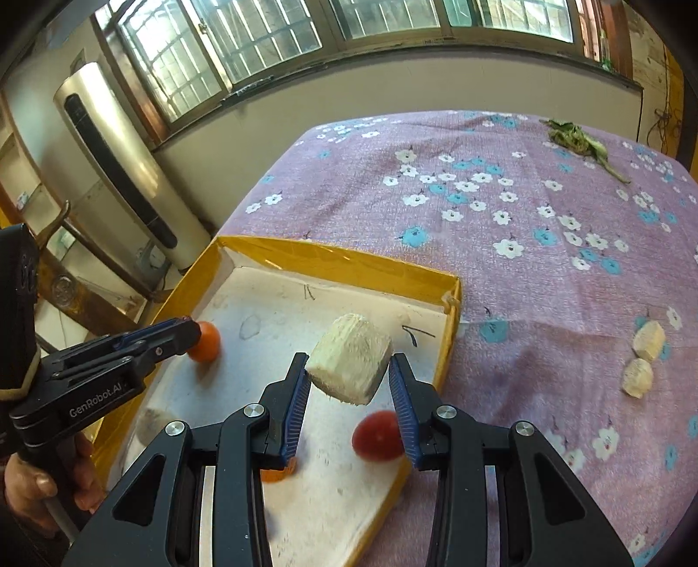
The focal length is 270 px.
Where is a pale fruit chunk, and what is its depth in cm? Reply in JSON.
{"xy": [349, 358], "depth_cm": 10.0}
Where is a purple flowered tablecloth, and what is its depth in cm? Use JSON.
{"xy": [523, 210], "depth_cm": 21.1}
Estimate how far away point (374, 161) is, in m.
0.31
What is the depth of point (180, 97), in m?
1.19
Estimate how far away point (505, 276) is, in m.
0.18
